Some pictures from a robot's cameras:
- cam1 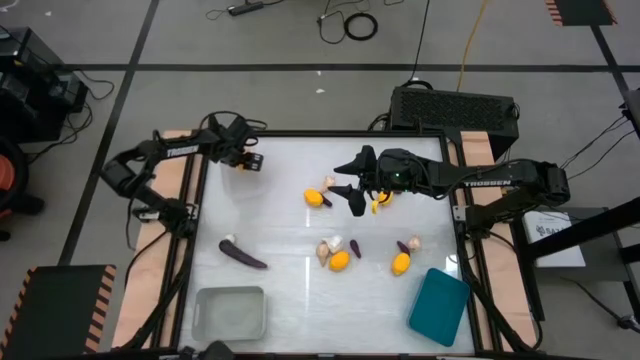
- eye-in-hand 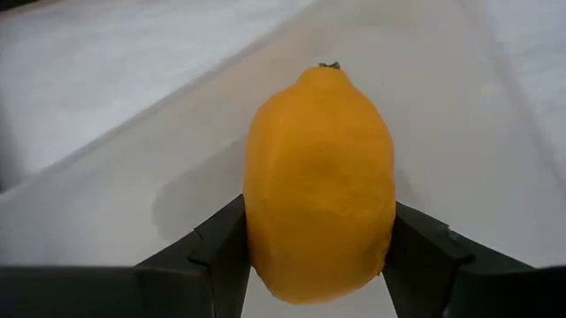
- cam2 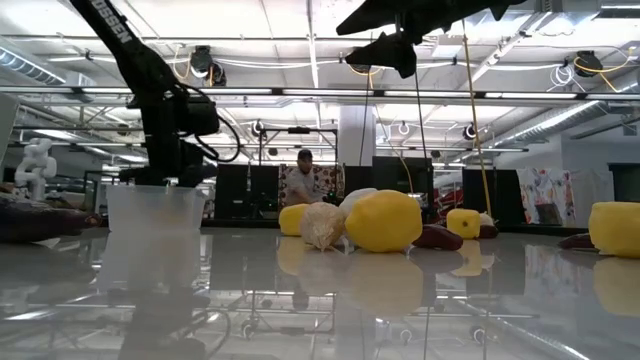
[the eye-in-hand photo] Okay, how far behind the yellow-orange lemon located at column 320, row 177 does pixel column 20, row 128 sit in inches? 2.2 in
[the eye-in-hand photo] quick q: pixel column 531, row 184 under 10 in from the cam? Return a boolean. true
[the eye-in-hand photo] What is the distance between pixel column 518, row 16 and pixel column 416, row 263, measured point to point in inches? 4.8 in
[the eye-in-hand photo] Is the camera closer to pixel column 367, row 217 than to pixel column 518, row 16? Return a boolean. true
